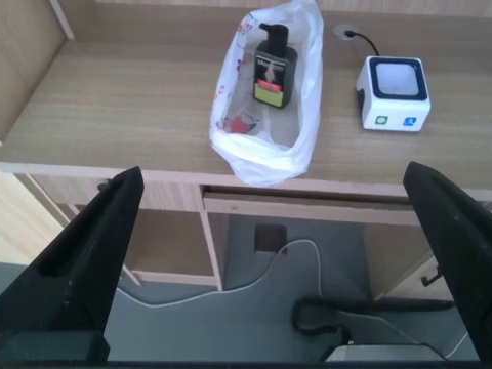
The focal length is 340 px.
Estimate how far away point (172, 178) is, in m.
0.53
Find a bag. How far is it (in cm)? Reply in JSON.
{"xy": [253, 145], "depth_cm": 44.1}
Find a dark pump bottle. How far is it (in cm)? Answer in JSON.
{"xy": [276, 56], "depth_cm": 51.5}
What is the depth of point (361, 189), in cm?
51.5
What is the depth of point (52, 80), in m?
0.63
